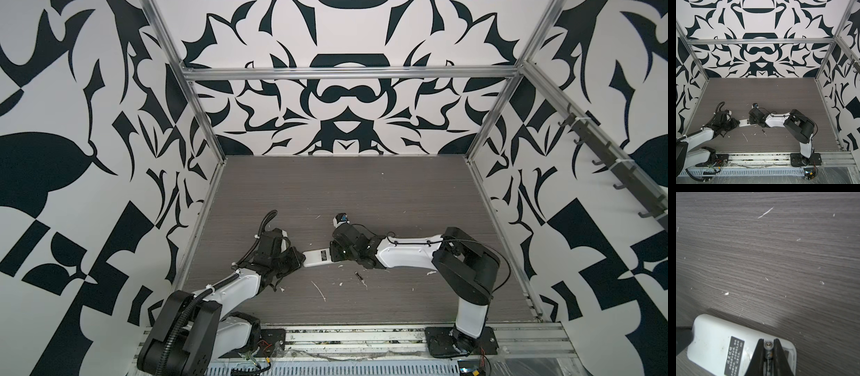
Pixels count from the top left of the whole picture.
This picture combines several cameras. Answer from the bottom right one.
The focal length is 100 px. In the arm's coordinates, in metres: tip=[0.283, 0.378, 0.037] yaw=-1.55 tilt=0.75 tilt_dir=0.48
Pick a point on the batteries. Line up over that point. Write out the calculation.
Batteries: pixel (768, 345)
Going straight down, the gripper lands at: (772, 340)
Offset right in the image ≈ 0.005 m (measured in the arm's xy plane; from this camera angle, the point appears left of the landing spot)
Offset up in the image ≈ 0.003 m
Image right, in the arm's axes = (cos(yaw), sin(yaw)) = (cos(-1.55), sin(-1.55)) = (0.021, -1.000)
Image up, in the arm's axes = (-sin(yaw), cos(yaw)) = (1.000, 0.021)
Move = offset right × image right + offset up × image up = 0.005 × (0.021, -1.000) + 0.003 × (1.000, 0.021) = (0.003, -0.005) m
Target = tip + move = (0.283, 0.378) + (0.003, -0.005) = (0.286, 0.373) m
Distance to move = √(0.003² + (-0.005)²) = 0.006 m
Lined up to begin with (within 0.02 m)? 0.006 < 0.02, so yes
